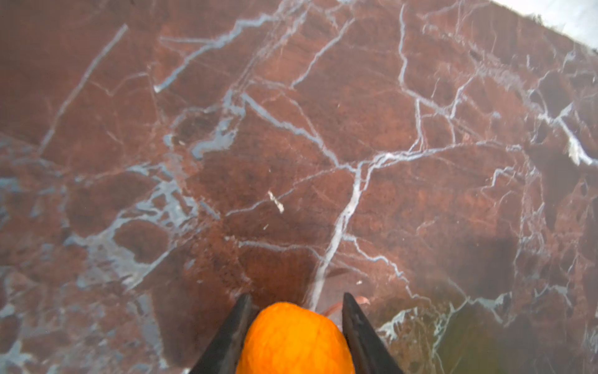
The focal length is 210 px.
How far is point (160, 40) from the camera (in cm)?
9.5
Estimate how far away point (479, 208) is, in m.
0.150
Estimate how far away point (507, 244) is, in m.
0.157
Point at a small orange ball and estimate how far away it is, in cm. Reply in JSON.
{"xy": [296, 342], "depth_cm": 6.8}
